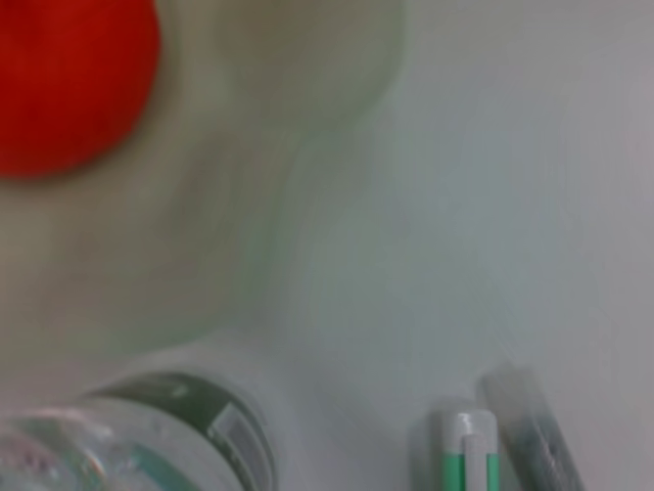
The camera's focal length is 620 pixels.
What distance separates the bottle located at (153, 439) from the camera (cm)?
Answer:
10.1 centimeters
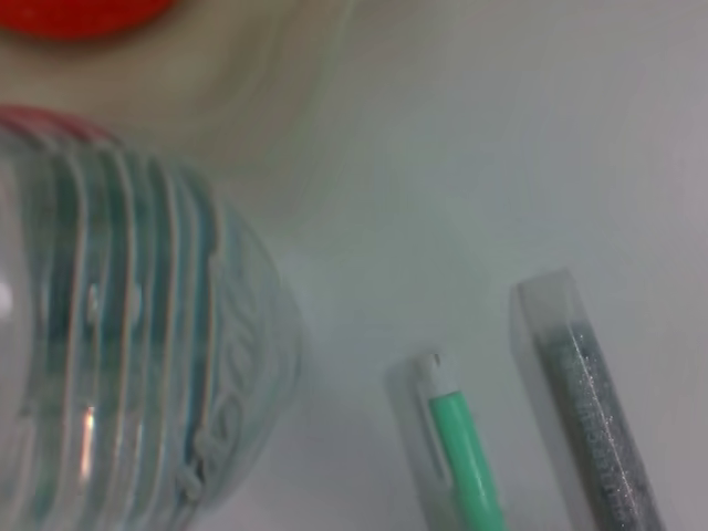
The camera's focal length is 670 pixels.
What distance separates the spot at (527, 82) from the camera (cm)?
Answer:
21.0 centimeters
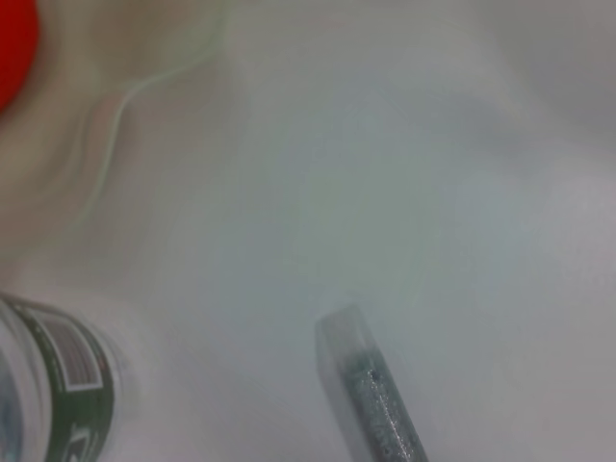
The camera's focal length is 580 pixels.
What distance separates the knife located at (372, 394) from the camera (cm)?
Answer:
19.6 centimeters
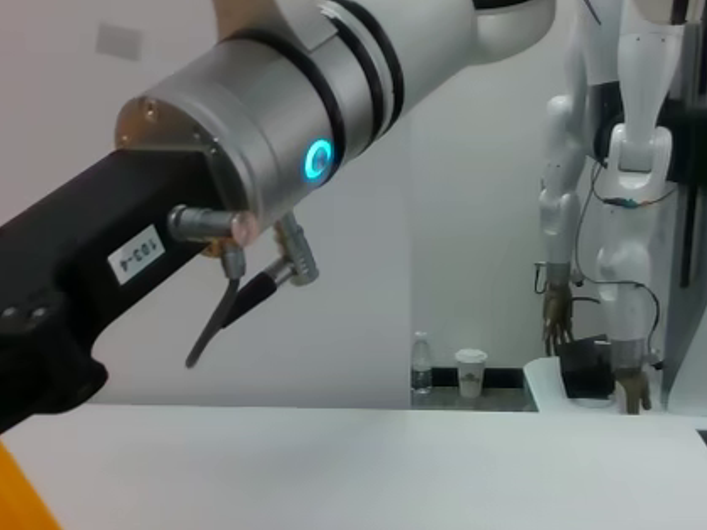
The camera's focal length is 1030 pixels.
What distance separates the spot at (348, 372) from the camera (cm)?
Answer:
75.5 centimeters
